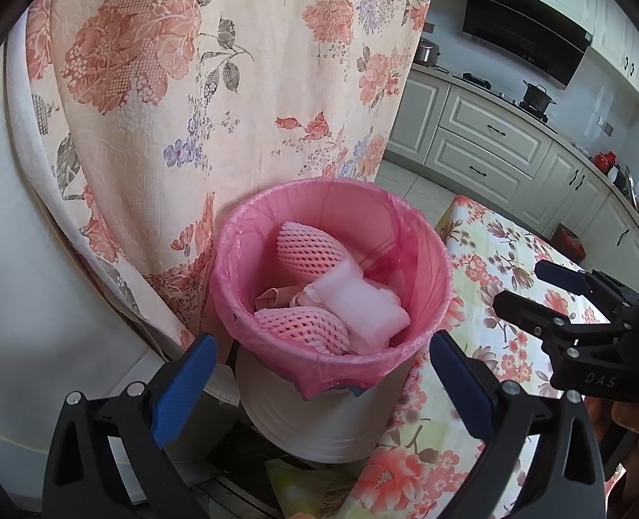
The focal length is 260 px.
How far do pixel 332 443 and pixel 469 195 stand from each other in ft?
5.892

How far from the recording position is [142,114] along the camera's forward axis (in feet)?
0.367

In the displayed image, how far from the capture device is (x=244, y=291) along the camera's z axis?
12.06 inches

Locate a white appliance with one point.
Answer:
(25, 280)

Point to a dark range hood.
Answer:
[523, 31]

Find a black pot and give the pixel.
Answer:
(536, 95)

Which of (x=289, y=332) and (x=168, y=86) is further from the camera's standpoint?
(x=289, y=332)

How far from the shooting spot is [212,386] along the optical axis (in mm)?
300

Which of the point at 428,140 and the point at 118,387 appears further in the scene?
the point at 428,140

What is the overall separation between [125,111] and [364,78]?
0.399m

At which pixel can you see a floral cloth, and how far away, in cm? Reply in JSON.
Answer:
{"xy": [224, 90], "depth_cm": 18.9}

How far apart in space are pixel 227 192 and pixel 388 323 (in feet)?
0.726

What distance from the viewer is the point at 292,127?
0.298 metres

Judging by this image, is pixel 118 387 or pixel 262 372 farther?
pixel 262 372

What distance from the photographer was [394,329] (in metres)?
0.260

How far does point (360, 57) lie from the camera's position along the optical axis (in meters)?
0.323

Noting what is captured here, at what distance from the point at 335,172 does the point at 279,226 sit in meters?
0.161

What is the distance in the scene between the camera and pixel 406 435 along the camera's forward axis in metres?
0.202

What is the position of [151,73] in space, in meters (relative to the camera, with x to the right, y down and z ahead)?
(-0.099, -0.109, 0.098)

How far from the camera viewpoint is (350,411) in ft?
1.069

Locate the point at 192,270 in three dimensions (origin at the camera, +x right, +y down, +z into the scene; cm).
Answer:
(-11.1, 0.9, 20.9)
